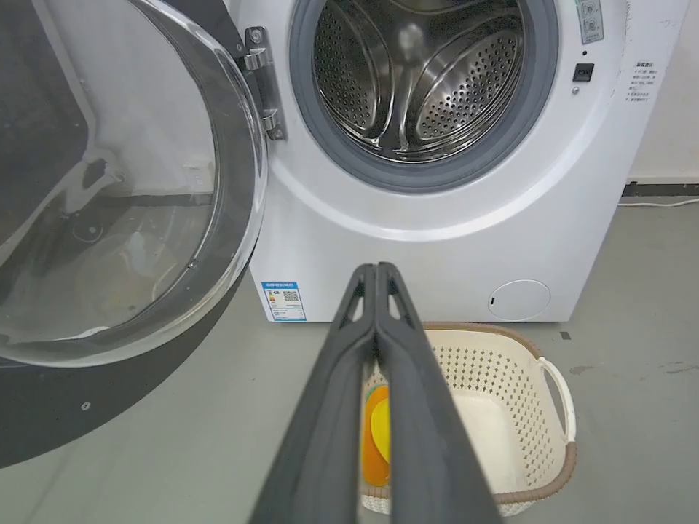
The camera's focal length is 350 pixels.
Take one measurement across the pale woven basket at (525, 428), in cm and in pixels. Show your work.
True span ≈ 23.2 cm
Edge pixels: (482, 325), (552, 494)
Span in the image = √((552 − 482)² + (494 − 325)²) = 183 px
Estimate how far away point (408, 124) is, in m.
0.84
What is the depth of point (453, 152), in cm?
53.9
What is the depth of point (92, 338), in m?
0.26
